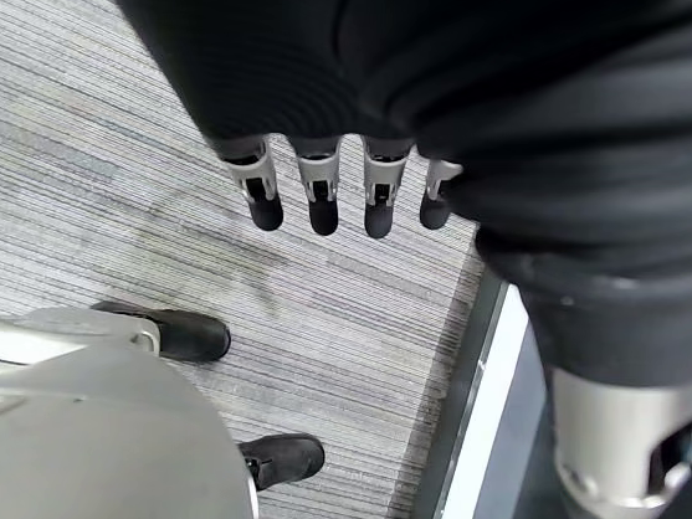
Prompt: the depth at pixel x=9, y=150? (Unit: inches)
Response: 19.4

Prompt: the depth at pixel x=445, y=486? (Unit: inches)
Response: 18.9

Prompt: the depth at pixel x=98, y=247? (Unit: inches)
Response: 20.3

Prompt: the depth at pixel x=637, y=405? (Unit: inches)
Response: 2.2

